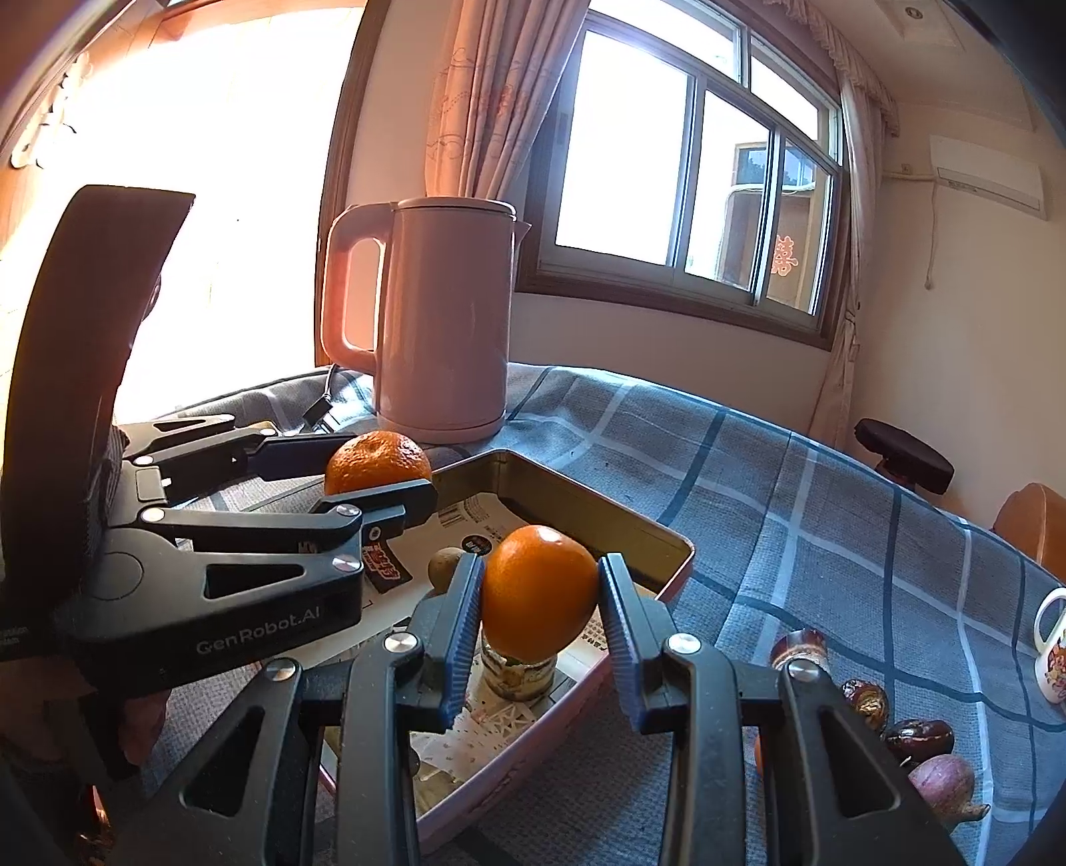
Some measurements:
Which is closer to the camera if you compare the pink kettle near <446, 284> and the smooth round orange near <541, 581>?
smooth round orange
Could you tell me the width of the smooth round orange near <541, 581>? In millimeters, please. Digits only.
32
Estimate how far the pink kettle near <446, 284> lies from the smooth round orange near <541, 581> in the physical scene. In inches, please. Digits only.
11.9
